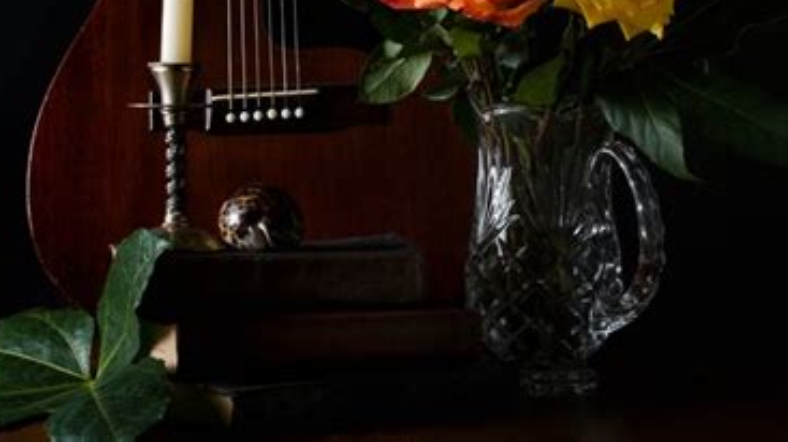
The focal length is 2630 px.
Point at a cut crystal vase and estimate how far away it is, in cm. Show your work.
Pixel: (557, 241)
Edges: (557, 110), (557, 393)
Size in the image = 393 - 110 = 283 px
True size ≈ 19.1 cm
Depth = focal length · true size / size in the image = 2630 · 19.1 / 283 = 177.5 cm
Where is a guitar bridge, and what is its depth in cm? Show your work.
Pixel: (275, 110)
Edges: (149, 114), (387, 108)
Size in the image = √((387 - 149)² + (114 - 108)²) = 238 px
True size ≈ 18.8 cm
Depth = focal length · true size / size in the image = 2630 · 18.8 / 238 = 207.7 cm
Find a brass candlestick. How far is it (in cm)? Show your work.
Pixel: (177, 155)
Edges: (166, 63), (185, 247)
Size in the image = √((185 - 166)² + (247 - 63)²) = 185 px
True size ≈ 13.4 cm
Depth = focal length · true size / size in the image = 2630 · 13.4 / 185 = 190.5 cm
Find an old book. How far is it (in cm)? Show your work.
Pixel: (316, 342)
Edges: (153, 350), (479, 333)
Size in the image = √((479 - 153)² + (350 - 333)²) = 326 px
True size ≈ 20.6 cm
Depth = focal length · true size / size in the image = 2630 · 20.6 / 326 = 166.2 cm
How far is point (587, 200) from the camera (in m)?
1.774
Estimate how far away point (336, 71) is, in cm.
209.0
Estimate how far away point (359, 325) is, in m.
1.676
